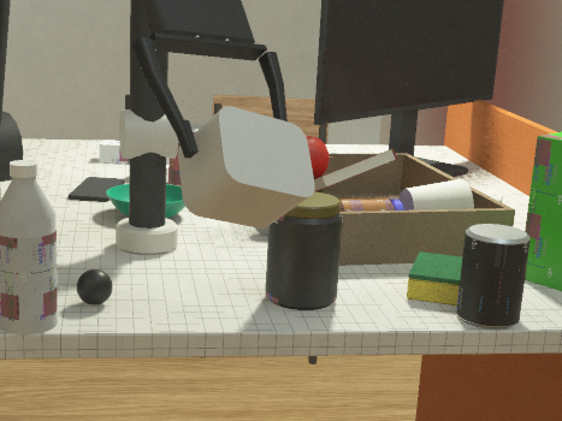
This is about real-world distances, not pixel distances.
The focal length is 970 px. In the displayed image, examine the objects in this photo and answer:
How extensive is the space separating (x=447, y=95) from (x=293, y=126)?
120.7cm

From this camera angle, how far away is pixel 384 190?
1.769 metres

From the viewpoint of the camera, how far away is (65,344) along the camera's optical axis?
1060 mm

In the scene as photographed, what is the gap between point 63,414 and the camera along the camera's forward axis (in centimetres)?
285.6

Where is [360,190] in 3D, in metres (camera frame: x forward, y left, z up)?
(1.756, -0.142, 0.035)

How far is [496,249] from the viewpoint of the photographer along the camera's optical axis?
111.8 cm

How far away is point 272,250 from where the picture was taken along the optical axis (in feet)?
3.834

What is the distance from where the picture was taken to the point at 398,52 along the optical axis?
185.6 centimetres

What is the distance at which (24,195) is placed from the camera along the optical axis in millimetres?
1024

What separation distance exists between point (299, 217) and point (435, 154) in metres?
1.085

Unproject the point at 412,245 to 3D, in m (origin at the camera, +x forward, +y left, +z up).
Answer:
(1.373, -0.184, -0.050)

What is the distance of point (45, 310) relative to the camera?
3.460 ft

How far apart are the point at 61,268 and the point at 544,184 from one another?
64.5 cm
